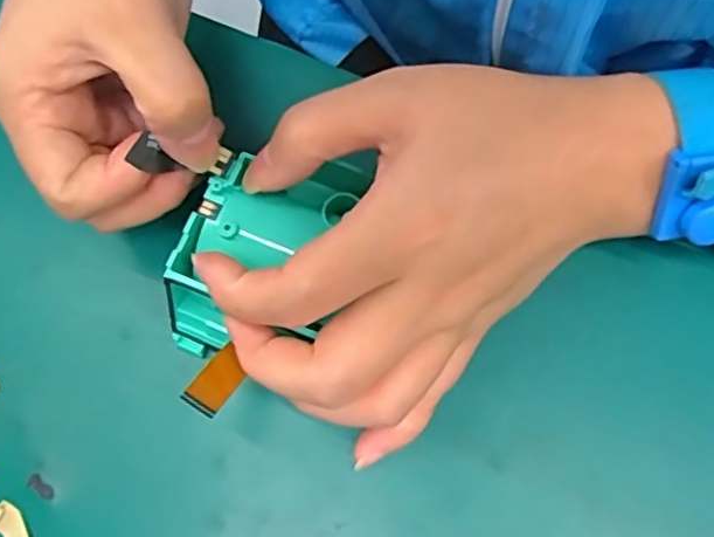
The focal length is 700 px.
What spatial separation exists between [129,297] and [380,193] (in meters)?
0.125

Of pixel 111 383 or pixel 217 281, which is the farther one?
pixel 111 383

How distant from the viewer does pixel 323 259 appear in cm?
20.7

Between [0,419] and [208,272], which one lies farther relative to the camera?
[0,419]

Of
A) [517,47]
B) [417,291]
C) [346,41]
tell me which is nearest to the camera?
[417,291]

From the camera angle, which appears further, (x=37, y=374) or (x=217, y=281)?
(x=37, y=374)

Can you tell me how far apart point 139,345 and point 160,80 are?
109 mm

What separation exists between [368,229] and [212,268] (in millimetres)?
53

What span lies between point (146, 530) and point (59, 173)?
130mm

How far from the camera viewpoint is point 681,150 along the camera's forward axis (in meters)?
0.227

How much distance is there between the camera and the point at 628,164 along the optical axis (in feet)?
0.760

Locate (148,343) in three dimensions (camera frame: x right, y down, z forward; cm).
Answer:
(-8.2, 2.9, 27.1)

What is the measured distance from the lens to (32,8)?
0.725 ft

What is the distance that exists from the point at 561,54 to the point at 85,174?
0.164 m

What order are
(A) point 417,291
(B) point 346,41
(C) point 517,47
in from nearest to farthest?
(A) point 417,291 < (C) point 517,47 < (B) point 346,41

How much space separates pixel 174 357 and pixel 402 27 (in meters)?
0.163

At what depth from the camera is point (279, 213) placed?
0.245 metres

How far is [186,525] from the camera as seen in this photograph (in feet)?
0.822

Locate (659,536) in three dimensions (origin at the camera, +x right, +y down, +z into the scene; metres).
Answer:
(0.104, 0.092, 0.247)

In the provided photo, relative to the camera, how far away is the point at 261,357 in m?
0.220

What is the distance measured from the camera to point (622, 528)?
248mm

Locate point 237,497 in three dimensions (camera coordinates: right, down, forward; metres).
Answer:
(-0.044, 0.084, 0.254)

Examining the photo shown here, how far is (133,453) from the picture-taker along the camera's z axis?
0.845ft
